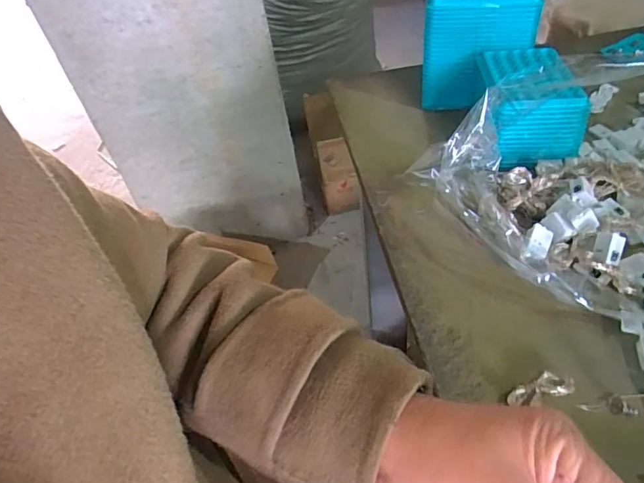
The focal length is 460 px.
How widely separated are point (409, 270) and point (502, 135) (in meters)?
0.173

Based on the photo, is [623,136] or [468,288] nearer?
[468,288]

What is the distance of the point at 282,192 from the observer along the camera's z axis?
1.296 m

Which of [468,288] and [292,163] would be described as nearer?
[468,288]

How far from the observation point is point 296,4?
1.306 meters

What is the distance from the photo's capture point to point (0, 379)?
158 millimetres

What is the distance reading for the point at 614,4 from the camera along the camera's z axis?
1.399 meters

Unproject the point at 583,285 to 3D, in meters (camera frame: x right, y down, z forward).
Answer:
(0.215, 0.036, 0.370)

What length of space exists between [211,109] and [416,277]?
2.650 feet

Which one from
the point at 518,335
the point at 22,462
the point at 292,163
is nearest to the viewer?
the point at 22,462

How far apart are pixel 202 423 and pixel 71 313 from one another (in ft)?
0.385

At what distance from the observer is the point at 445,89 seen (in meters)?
0.569

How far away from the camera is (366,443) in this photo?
20.6 cm

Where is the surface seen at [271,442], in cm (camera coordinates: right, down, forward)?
(-2.5, 10.0, 23.3)

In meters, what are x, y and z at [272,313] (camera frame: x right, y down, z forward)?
(-0.028, 0.041, 0.265)

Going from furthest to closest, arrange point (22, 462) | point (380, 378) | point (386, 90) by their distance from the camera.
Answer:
point (386, 90), point (380, 378), point (22, 462)

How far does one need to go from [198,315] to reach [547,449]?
191 mm

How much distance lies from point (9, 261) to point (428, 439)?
17.4cm

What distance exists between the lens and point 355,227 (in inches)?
57.05

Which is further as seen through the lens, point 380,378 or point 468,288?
point 468,288

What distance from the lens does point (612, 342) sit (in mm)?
346

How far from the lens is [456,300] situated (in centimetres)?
39.3

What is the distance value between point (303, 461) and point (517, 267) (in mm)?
234
